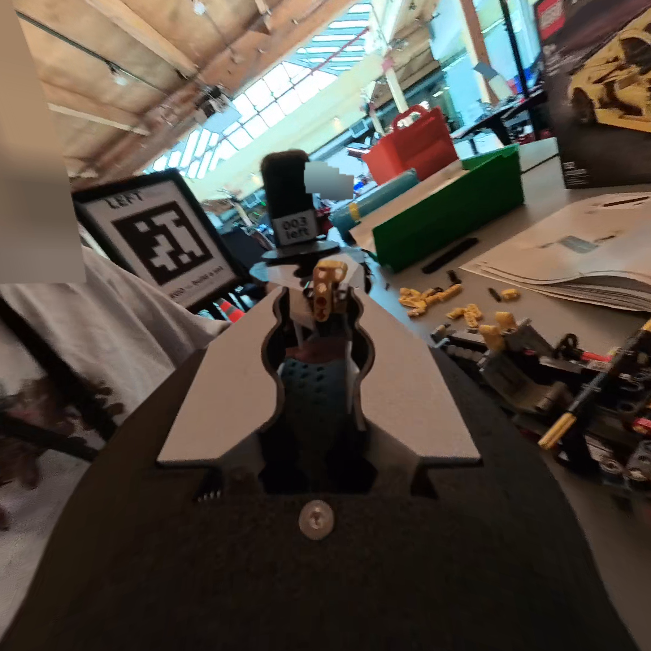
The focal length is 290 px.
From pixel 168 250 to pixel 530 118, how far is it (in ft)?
9.32

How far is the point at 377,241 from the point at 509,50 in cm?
587.4

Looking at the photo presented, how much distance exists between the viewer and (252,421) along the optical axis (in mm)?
71

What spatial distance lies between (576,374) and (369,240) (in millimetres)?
578

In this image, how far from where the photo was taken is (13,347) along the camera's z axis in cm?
23.8

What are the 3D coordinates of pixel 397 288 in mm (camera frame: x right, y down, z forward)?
(127, -66, 508)

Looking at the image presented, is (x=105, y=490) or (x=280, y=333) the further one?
(x=280, y=333)

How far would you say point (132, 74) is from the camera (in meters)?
3.61

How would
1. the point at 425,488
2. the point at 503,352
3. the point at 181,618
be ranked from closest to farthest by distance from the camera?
the point at 181,618
the point at 425,488
the point at 503,352

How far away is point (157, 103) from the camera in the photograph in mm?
4255

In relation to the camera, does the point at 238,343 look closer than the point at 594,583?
No

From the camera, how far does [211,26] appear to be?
3587 mm

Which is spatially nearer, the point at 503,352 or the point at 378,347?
the point at 378,347

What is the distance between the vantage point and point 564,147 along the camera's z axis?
0.45 meters

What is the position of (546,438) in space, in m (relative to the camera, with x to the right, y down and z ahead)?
(0.107, 0.055, 0.144)

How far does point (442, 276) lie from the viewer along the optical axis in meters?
0.46

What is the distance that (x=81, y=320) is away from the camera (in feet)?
0.98

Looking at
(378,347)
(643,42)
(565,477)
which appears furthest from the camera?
(643,42)

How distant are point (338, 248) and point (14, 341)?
0.28 m

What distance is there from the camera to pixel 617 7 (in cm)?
31.0

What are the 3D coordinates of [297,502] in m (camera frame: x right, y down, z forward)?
(-0.005, 0.031, 0.052)

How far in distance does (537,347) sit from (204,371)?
0.23 m

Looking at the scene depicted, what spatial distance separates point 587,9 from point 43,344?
0.68 meters
